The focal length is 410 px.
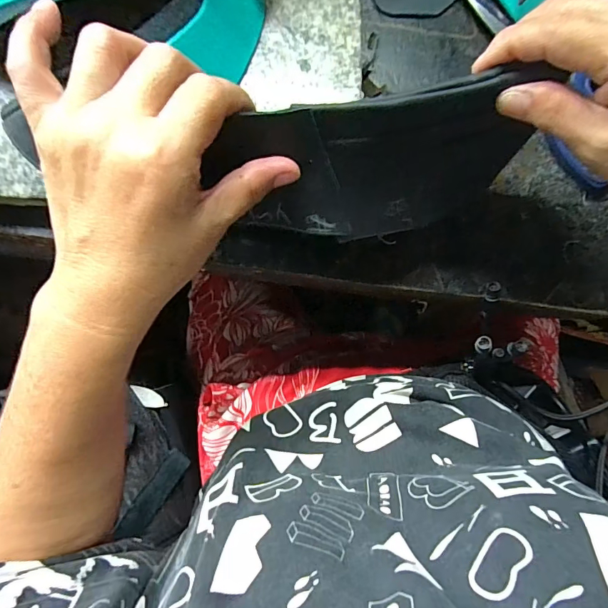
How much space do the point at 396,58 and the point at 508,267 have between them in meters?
0.178

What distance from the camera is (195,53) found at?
0.894 feet

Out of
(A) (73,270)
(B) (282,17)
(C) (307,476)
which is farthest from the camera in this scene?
(B) (282,17)

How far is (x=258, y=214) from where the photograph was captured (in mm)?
251

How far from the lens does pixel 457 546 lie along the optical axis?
19.9 centimetres

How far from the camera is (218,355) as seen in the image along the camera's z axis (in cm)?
47.7

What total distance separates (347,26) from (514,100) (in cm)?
14.4

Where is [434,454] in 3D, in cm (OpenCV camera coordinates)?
(9.5, 10.9, 28.3)

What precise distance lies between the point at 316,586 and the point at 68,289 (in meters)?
0.181

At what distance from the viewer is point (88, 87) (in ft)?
0.619

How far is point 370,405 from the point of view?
310mm

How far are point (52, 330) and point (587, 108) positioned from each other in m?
0.276

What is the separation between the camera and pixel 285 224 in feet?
0.835

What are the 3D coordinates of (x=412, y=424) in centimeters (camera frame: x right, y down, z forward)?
(8.0, 8.9, 29.2)

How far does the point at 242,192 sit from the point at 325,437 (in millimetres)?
190

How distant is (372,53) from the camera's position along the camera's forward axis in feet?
1.040

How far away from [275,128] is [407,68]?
16.5 cm

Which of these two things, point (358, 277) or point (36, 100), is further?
point (358, 277)

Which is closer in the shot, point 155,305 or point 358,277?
point 155,305

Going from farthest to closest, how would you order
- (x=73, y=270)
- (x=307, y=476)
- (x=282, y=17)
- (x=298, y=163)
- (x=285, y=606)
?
(x=282, y=17)
(x=307, y=476)
(x=298, y=163)
(x=73, y=270)
(x=285, y=606)

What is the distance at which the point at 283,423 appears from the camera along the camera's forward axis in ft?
1.064

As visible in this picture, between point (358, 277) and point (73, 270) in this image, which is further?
point (358, 277)

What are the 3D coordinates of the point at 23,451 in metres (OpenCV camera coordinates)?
(-0.146, 0.079, 0.226)
